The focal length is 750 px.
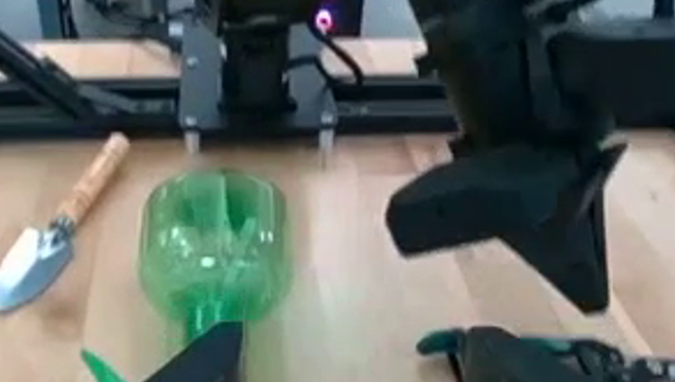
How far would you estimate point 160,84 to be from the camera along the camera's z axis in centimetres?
63.9

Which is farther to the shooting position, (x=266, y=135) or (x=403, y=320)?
(x=266, y=135)

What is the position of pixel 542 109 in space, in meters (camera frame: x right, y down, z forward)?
(0.086, -0.034, 0.326)

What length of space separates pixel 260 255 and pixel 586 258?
0.16m

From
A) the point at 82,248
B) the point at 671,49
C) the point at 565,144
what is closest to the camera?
the point at 671,49

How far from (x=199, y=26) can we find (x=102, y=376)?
1.428 ft

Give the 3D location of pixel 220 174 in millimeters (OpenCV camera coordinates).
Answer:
(-66, -9, 421)

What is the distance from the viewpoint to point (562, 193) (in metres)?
0.33

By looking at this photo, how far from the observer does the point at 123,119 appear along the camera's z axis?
590mm

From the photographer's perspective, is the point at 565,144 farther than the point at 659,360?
No

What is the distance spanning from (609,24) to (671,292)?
23.2 cm

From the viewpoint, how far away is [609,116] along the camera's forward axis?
12.67 inches

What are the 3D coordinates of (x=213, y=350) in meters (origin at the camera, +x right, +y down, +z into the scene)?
(-0.015, 0.020, 0.092)

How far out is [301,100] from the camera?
2.016 feet

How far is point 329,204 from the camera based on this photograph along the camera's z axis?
0.54 metres

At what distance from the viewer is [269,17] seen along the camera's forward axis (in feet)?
1.83

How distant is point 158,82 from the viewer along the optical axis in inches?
25.39

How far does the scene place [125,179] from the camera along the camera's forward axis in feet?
1.81

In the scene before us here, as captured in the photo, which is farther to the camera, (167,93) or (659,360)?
(167,93)

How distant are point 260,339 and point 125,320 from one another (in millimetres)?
80

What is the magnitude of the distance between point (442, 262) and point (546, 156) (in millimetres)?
186

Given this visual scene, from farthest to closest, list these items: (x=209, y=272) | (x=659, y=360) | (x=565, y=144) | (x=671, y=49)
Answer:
(x=659, y=360), (x=209, y=272), (x=565, y=144), (x=671, y=49)

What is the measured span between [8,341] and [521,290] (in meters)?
0.31
